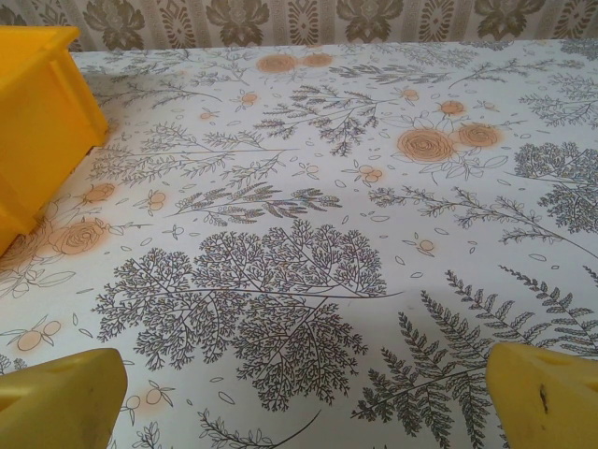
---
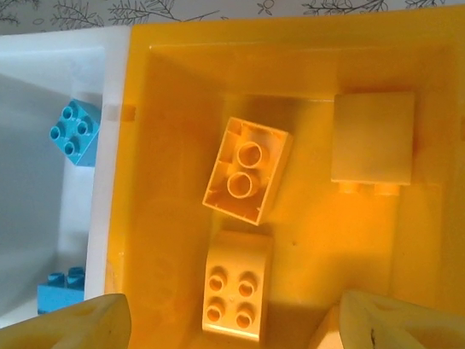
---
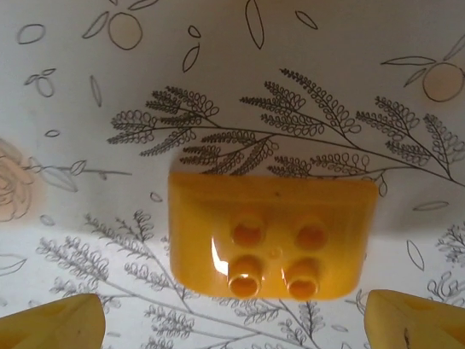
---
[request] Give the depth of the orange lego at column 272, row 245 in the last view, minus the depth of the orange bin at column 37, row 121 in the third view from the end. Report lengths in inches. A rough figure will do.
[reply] -5 in
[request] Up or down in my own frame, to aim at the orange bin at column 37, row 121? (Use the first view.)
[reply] Up
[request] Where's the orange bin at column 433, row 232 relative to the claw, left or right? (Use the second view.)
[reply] Right
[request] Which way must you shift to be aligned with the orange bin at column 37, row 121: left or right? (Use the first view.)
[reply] Left
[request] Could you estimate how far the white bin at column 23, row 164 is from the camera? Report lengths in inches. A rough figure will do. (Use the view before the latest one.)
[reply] 8 in
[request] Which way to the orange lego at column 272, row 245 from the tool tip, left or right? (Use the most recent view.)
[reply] Right
